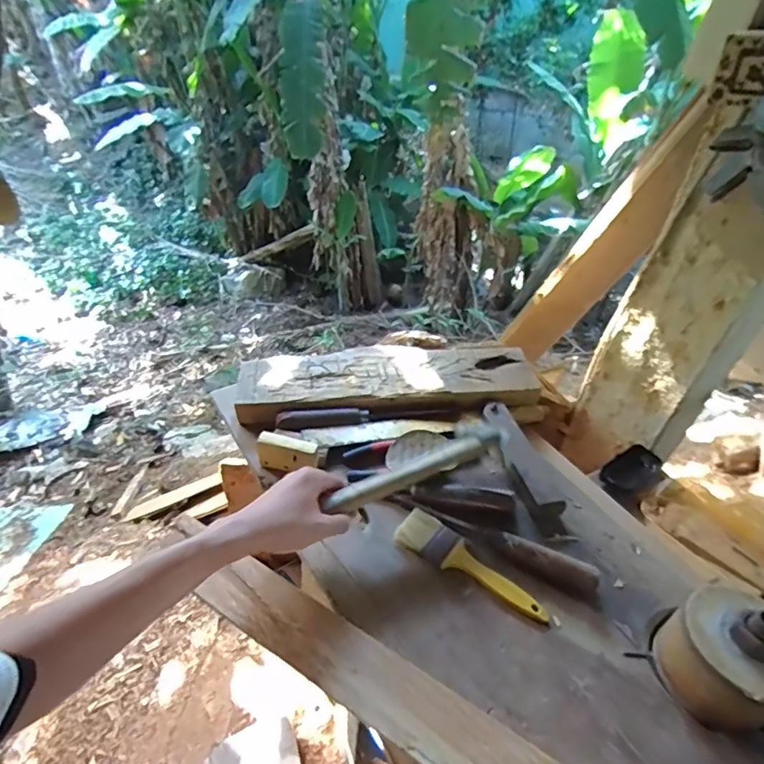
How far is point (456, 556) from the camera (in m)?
0.538
